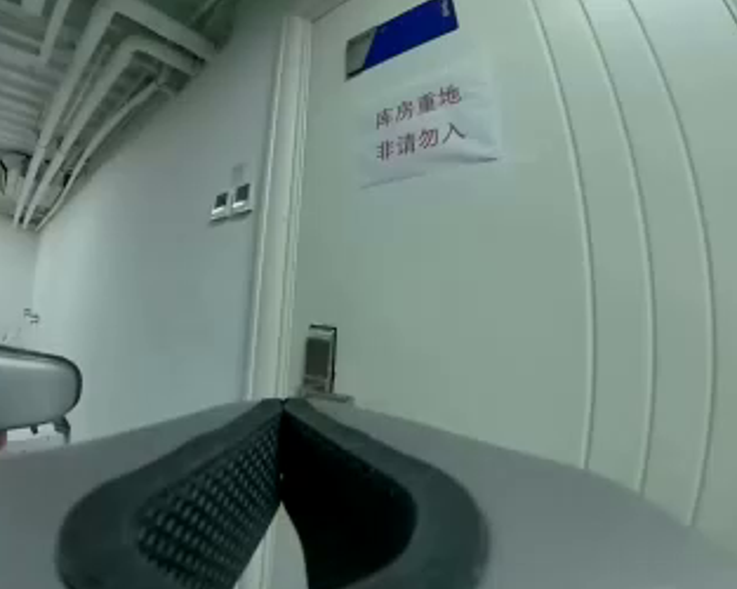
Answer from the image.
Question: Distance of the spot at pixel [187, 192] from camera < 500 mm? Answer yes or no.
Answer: No

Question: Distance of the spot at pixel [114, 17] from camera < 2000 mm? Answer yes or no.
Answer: Yes

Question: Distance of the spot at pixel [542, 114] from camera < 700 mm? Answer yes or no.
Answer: Yes

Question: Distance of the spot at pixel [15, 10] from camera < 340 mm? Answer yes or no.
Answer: No

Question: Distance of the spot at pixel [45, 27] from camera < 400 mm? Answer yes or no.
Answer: No

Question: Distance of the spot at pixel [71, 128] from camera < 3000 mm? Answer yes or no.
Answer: Yes

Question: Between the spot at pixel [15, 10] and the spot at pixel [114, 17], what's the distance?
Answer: 545 mm

